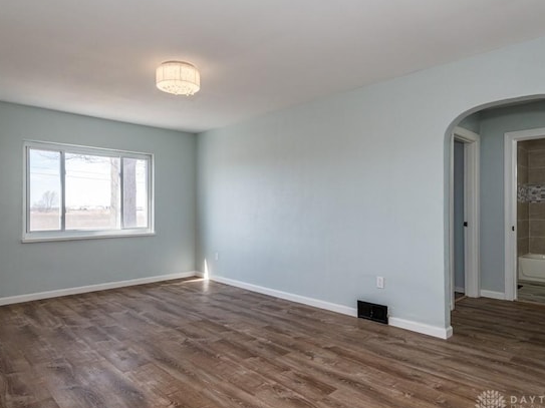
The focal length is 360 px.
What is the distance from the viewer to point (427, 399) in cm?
222

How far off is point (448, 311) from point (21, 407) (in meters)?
3.36

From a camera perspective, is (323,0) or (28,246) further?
(28,246)

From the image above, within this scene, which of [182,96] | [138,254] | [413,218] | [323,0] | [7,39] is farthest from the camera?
[138,254]

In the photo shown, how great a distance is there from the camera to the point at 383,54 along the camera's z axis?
119 inches

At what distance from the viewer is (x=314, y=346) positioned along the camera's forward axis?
3.07 meters

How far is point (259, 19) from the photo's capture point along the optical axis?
7.89 ft

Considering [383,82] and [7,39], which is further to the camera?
[383,82]

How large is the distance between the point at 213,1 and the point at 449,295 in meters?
3.20

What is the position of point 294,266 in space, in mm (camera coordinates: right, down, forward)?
(282, 798, 4583)

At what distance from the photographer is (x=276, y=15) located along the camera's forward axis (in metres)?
2.36

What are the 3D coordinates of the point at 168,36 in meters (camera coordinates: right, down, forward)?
(-0.77, -1.24, 2.62)

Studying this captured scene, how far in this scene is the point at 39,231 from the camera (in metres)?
4.66

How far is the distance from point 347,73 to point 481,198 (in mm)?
2670

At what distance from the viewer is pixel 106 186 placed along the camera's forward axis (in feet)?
17.4

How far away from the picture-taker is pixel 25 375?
8.26ft

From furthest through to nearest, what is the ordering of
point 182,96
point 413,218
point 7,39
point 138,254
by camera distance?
point 138,254, point 182,96, point 413,218, point 7,39

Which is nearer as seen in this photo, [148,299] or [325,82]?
[325,82]

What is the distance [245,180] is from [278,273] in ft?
4.78

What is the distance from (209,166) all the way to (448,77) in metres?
3.85

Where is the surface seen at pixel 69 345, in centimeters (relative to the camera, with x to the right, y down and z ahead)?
(-177, 124, 309)

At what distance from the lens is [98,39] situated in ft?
8.75

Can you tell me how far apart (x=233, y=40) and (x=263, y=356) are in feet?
8.15
